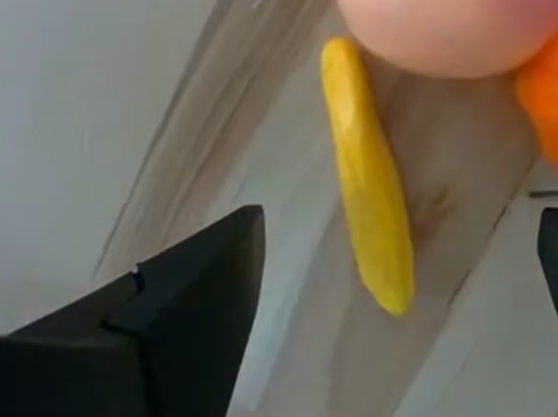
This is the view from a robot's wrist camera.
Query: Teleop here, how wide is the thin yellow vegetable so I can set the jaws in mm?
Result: 13 mm
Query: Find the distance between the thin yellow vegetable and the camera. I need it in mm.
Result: 115 mm
